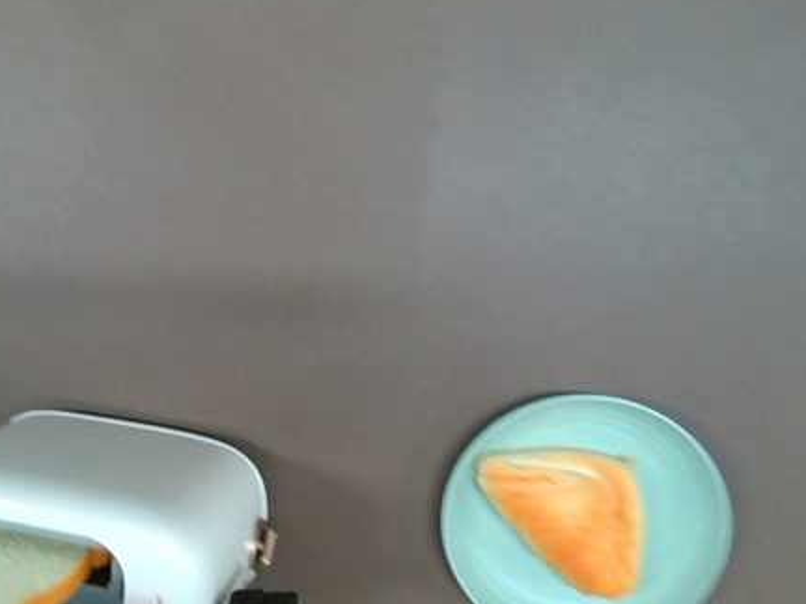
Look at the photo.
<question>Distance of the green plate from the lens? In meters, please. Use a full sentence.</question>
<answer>The camera is separated from the green plate by 0.523 metres.</answer>
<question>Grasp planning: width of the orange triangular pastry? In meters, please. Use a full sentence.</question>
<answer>From the image, the width of the orange triangular pastry is estimated at 0.093 metres.</answer>
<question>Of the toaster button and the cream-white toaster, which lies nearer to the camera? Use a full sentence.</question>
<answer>Of the toaster button and the cream-white toaster, the camera is closer to the cream-white toaster.</answer>
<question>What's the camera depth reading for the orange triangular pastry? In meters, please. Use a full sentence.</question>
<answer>The z-distance from the camera to the orange triangular pastry is 0.498 metres.</answer>
